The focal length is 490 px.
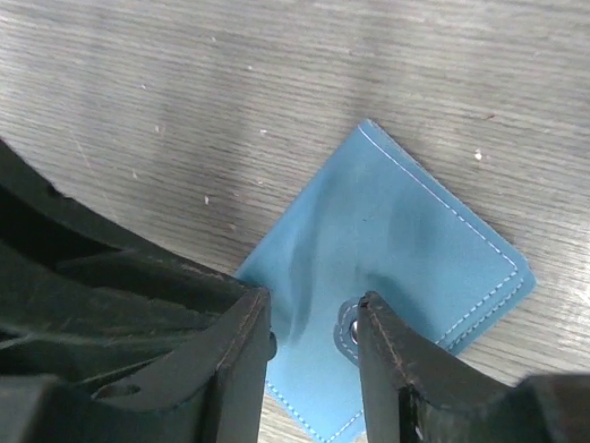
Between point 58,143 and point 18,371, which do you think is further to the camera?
point 58,143

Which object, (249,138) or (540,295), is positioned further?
(249,138)

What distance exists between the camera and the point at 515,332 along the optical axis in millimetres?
166

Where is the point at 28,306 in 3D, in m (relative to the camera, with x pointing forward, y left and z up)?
(0.109, 0.058, -0.019)

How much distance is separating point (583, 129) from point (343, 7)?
87 millimetres

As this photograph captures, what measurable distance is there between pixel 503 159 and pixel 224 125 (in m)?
0.102

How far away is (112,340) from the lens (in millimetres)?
127

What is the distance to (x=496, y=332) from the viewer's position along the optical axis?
16.9 centimetres

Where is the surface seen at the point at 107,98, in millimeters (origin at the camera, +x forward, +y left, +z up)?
(206, 77, 50)

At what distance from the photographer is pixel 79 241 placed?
14.3 cm

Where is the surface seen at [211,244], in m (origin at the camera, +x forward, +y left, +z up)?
(0.202, 0.034, -0.009)

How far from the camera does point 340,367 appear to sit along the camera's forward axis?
179 millimetres

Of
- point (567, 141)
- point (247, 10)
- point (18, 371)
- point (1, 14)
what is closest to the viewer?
point (18, 371)

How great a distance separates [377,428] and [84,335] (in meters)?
0.073

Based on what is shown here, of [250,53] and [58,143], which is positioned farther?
[58,143]

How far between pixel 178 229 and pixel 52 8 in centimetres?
10.3

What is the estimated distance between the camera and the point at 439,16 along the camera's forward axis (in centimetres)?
15.7

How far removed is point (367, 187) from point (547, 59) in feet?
0.224

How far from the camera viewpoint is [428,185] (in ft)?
0.525

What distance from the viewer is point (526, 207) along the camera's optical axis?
15.8cm

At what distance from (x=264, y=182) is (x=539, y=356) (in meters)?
0.118

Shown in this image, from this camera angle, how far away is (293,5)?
0.173 meters

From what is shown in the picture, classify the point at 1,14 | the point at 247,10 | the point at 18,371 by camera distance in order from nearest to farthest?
the point at 18,371
the point at 247,10
the point at 1,14
